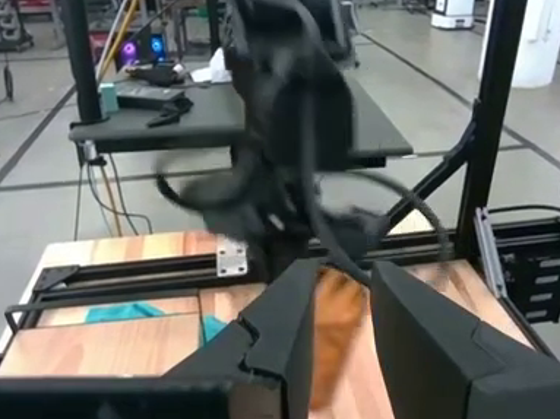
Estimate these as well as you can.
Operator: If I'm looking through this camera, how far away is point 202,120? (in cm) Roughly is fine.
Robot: The range from the camera to point 202,120 is 107cm.
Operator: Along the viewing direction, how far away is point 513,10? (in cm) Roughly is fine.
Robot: In camera coordinates, point 513,10 has a depth of 62cm.
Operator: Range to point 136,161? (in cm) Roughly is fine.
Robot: The estimated depth of point 136,161 from the camera is 296cm.
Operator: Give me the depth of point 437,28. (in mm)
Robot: Measured from the camera, point 437,28 is 5692mm away.
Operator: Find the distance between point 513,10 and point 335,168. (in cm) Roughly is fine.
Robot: The estimated distance from point 335,168 to point 513,10 is 48cm.
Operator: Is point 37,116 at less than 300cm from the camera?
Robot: no
